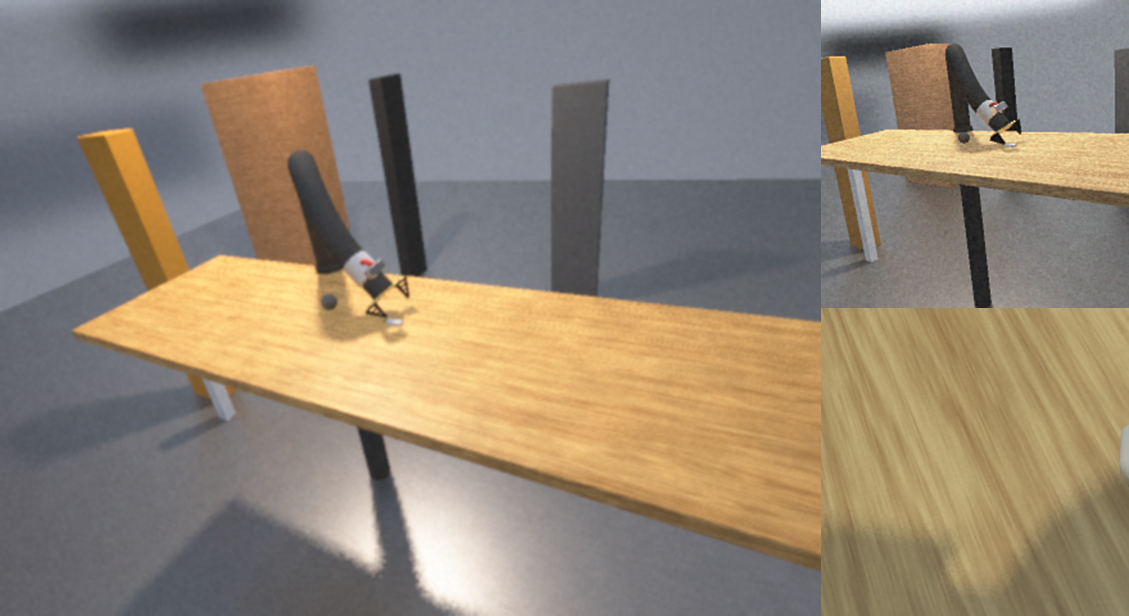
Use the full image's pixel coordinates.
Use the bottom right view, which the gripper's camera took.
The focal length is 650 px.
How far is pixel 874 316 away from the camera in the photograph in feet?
0.524

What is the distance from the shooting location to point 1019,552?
122 mm

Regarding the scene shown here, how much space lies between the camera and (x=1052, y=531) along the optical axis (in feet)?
0.401

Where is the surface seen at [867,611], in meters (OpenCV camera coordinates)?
(-0.021, 0.029, 0.124)

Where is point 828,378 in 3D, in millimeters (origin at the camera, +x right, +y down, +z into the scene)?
(-35, -20, 154)

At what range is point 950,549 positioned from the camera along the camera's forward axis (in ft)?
0.413

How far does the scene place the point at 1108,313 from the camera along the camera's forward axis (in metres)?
0.142

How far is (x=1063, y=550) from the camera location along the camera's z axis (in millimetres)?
120

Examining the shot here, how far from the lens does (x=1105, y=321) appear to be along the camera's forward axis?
0.464 feet

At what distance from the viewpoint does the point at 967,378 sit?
0.472 ft

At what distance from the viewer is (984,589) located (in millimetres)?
120
